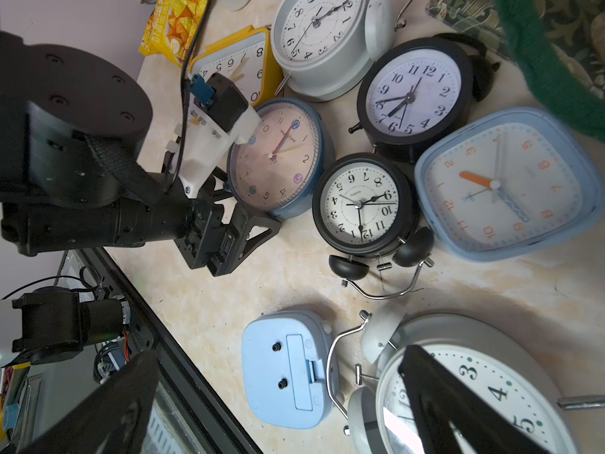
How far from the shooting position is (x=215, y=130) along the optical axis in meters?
0.205

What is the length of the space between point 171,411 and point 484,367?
38.4 cm

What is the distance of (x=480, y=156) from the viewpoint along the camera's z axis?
0.202 m

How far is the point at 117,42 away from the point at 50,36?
0.115 metres

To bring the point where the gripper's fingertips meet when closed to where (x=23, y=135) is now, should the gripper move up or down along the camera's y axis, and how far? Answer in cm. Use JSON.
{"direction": "up", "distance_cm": 9.0}

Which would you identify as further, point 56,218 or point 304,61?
point 304,61

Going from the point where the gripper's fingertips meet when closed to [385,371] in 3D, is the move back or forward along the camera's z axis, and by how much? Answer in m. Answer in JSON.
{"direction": "forward", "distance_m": 0.097}

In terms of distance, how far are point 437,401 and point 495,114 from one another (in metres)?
0.194

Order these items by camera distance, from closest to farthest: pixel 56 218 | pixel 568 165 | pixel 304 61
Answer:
pixel 56 218, pixel 568 165, pixel 304 61

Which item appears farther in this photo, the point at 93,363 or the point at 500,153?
the point at 93,363

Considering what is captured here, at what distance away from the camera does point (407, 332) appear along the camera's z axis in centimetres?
21.2

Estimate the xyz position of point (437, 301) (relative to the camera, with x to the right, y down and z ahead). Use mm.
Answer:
(114, 59, 231)

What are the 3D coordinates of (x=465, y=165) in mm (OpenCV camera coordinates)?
(124, -44, 206)

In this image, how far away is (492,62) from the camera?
0.229 metres

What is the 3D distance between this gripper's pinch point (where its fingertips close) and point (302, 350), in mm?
153

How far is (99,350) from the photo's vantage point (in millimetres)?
431

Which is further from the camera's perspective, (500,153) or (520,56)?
(500,153)

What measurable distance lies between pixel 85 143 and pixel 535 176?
0.278 m

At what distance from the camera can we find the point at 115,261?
1.530 ft

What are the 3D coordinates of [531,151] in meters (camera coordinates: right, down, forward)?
(0.157, -0.049, 0.190)

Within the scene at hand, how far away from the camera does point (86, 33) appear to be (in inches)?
18.05

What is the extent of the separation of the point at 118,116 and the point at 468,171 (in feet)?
0.784

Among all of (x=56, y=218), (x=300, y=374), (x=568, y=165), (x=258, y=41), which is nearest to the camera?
(x=56, y=218)

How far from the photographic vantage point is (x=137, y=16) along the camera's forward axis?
0.511m

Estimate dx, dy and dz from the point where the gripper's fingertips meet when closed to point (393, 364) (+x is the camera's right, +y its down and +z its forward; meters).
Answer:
(0.072, 0.043, 0.094)

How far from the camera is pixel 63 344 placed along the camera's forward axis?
321 mm

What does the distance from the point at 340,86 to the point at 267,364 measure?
277 mm
